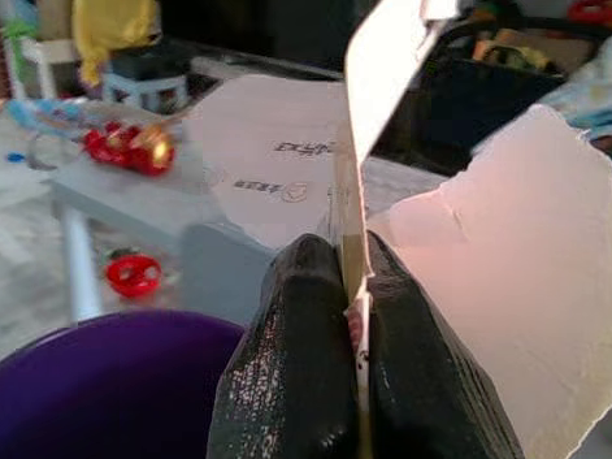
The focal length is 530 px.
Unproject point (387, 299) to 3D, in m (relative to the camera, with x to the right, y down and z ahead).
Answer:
(0.011, 0.009, 0.070)

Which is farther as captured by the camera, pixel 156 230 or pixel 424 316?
pixel 156 230

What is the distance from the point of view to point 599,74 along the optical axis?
44.36 inches

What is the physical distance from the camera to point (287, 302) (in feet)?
0.222

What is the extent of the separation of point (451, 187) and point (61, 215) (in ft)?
3.381

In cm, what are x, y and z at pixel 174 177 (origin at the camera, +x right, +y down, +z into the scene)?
(-25.3, -10.0, 100.6)

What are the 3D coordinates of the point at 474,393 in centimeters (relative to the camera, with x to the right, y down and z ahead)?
(1.9, 1.9, 6.2)

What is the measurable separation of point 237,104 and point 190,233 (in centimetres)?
40.8

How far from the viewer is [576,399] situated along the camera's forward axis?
3.66 inches

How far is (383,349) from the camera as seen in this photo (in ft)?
0.206

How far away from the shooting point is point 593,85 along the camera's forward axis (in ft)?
3.618

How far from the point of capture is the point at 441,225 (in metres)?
0.129

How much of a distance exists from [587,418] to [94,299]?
118.2cm

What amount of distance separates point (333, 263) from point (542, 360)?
0.047 meters

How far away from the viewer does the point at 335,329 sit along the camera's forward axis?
66 mm

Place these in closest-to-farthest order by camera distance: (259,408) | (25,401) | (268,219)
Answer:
(259,408) → (268,219) → (25,401)

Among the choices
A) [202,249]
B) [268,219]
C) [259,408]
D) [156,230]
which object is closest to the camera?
[259,408]

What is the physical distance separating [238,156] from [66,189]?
920 mm

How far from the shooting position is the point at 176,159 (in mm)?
1074

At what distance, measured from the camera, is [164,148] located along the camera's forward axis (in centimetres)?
97.2

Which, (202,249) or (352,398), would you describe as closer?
(352,398)

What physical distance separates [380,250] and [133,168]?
992 millimetres

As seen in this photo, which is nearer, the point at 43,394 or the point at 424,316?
the point at 424,316
